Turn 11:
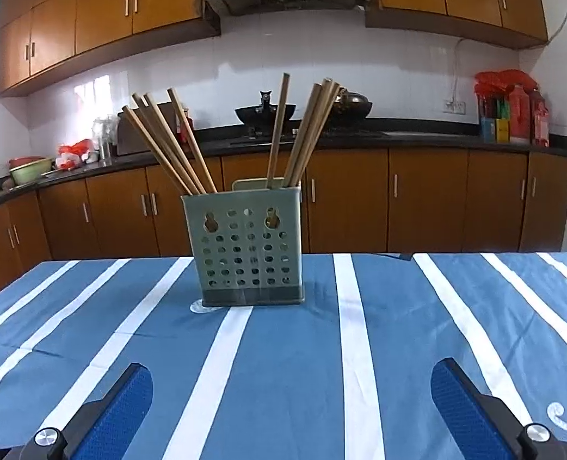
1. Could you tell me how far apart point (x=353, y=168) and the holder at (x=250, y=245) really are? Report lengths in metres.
1.18 meters.
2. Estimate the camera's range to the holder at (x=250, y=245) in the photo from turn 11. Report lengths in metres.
0.38 meters.
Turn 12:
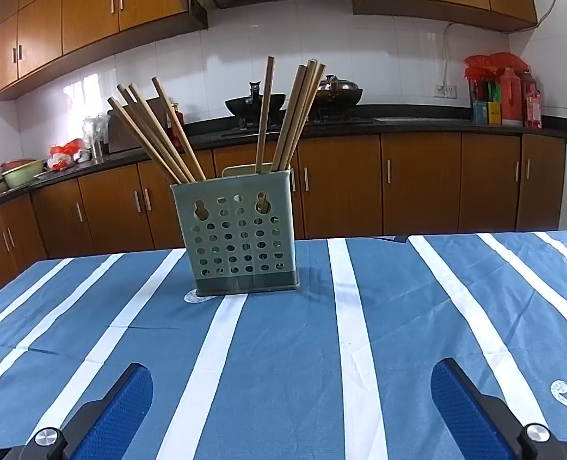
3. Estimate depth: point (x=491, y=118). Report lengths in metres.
1.67 meters.
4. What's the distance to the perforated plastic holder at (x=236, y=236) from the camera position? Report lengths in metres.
0.38 meters.
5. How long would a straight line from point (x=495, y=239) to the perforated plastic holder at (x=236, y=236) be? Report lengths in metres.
0.42 meters.
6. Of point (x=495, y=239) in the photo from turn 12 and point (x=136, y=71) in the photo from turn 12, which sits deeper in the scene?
Point (x=136, y=71) in the photo from turn 12.
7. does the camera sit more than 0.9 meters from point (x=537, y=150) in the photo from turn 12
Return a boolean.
True
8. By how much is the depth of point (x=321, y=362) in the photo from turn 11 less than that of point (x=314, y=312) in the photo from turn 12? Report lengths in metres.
0.05 meters.
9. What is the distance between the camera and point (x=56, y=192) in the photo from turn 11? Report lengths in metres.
1.55 meters.
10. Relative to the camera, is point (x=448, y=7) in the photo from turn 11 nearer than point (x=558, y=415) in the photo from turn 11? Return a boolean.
False
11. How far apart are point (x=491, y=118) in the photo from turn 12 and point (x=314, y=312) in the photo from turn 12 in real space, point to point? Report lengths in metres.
1.96 meters.
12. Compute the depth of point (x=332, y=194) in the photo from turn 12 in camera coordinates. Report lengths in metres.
1.52 meters.
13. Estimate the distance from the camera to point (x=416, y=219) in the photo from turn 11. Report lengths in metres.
1.53 meters.
